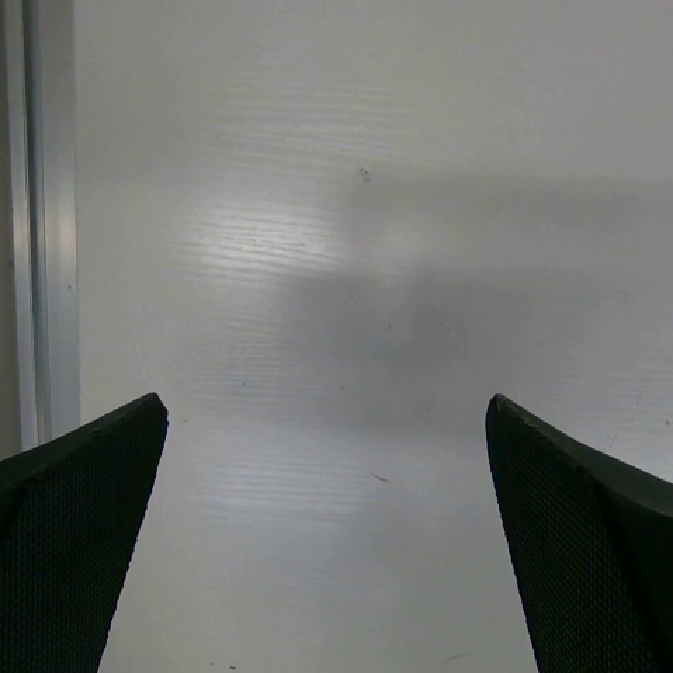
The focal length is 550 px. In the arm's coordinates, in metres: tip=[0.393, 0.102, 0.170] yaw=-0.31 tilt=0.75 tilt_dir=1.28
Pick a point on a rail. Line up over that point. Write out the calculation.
Rail: pixel (47, 210)
Going straight down, the gripper lands at: (340, 334)
Gap right in the picture ≈ -0.161 m
Gap up in the picture ≈ 0.067 m
Picture right, in the arm's axes = (cos(yaw), sin(yaw)) = (cos(-0.31), sin(-0.31)) = (0.952, -0.305)
Picture up, in the arm's axes = (-sin(yaw), cos(yaw)) = (0.305, 0.952)
Move = gap right × picture right + gap up × picture up = -0.161 × (0.952, -0.305) + 0.067 × (0.305, 0.952) = (-0.133, 0.113) m
Goal = tip + move = (0.393, 0.102) + (-0.133, 0.113) = (0.260, 0.215) m
Length of the move = √((-0.133)² + 0.113²) = 0.175 m
Lined up already (within 0.02 m)? 0.175 ≥ 0.02, so no
